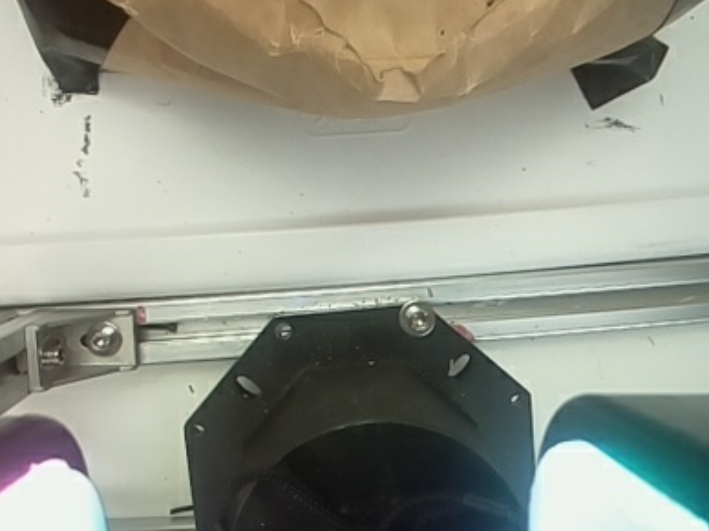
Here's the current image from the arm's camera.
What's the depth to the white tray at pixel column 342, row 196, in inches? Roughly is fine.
11in.
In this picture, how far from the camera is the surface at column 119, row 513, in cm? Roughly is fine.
27cm.
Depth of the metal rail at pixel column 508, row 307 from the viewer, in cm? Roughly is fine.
28cm.
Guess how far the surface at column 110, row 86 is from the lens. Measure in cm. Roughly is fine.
27cm.
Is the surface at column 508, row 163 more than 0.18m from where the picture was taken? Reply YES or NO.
YES.
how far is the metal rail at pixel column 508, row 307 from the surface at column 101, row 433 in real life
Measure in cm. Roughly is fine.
19cm.
